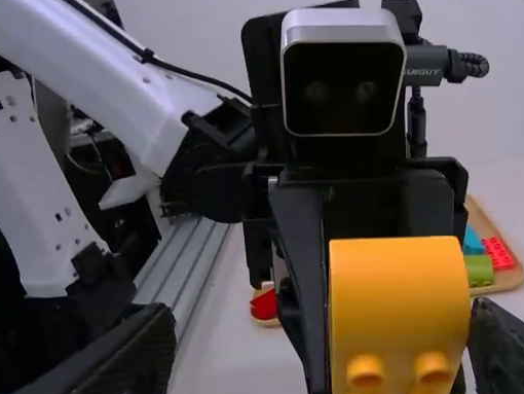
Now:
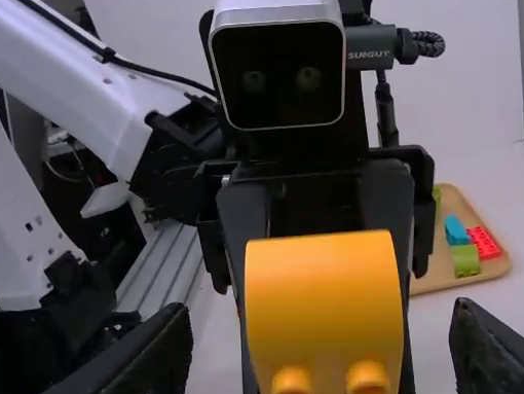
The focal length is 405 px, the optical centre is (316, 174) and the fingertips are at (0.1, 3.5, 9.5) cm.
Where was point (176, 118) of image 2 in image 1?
[209, 119]
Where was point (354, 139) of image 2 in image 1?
[392, 149]
